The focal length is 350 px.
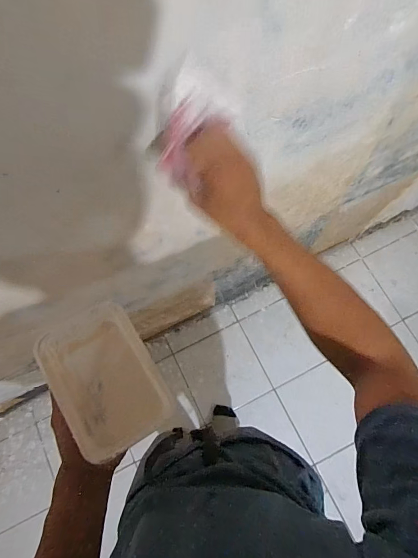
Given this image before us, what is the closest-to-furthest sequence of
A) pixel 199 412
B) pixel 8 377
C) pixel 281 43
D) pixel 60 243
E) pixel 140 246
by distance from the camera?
pixel 281 43 < pixel 60 243 < pixel 140 246 < pixel 8 377 < pixel 199 412

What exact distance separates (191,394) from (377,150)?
1007 millimetres

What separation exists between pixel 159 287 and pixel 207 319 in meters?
0.543

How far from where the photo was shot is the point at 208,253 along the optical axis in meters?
0.873

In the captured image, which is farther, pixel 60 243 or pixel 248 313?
pixel 248 313

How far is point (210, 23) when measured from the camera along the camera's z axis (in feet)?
1.033

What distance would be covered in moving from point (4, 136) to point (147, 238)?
301 millimetres

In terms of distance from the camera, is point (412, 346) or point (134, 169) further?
point (412, 346)

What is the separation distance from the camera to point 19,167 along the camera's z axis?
1.230ft

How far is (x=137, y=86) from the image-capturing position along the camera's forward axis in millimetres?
346

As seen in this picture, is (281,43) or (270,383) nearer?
(281,43)

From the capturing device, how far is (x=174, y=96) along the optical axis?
0.355m

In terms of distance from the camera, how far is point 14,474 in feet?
4.161

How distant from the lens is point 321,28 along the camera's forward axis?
1.302 ft

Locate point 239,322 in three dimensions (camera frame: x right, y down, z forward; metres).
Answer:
(0.121, 0.175, 1.404)

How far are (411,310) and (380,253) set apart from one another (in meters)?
0.256

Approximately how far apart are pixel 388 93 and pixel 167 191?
0.399 meters

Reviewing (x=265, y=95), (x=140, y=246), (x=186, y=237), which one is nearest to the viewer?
(x=265, y=95)

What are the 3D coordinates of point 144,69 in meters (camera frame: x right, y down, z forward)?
(-0.061, -0.197, 0.332)

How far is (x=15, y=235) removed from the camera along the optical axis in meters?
0.456

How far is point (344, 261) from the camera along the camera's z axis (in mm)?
1490

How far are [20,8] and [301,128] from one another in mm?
411

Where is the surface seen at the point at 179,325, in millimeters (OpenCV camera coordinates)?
(-116, 186, 1403)
